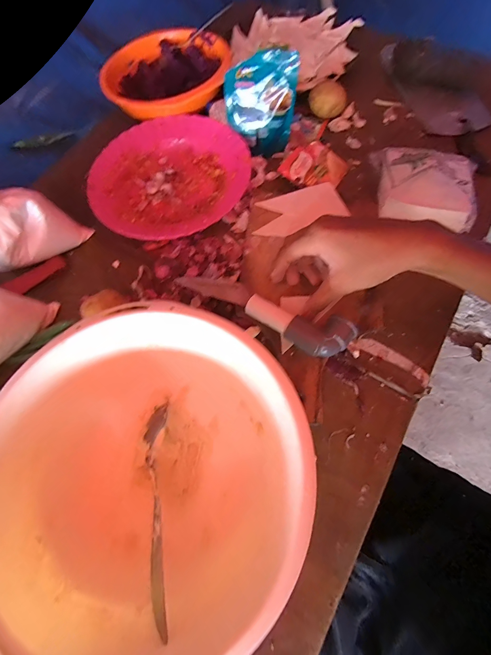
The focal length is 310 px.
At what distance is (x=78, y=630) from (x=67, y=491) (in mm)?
99

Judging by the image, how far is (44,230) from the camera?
0.374 meters

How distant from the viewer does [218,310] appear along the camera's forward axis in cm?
36.4

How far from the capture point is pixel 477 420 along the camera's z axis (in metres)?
1.010

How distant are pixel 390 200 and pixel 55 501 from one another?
0.466 m

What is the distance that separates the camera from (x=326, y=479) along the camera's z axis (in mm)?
293

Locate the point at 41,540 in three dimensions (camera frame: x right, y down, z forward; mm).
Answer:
(-160, 167, 242)

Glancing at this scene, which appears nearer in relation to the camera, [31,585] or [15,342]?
[31,585]

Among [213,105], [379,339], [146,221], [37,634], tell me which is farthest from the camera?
[213,105]

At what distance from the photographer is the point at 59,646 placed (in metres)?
0.194

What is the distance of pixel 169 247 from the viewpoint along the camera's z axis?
40.5 cm

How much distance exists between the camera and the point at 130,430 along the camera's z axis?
1.044ft

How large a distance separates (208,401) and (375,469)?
0.175m

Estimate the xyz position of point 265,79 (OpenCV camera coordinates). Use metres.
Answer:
(0.024, -0.311, 0.387)

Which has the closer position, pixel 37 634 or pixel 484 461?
pixel 37 634

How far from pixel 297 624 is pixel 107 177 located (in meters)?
0.546

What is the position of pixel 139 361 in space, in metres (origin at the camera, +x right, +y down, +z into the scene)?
(-0.106, 0.034, 0.311)

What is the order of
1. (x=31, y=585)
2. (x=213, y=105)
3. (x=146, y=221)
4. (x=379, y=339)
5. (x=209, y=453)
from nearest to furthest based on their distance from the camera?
(x=31, y=585), (x=209, y=453), (x=379, y=339), (x=146, y=221), (x=213, y=105)

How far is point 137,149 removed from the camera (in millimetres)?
461

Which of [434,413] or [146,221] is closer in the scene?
[146,221]

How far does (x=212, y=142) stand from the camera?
1.480 ft

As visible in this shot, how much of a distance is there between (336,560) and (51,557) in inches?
9.16

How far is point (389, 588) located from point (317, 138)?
0.588m
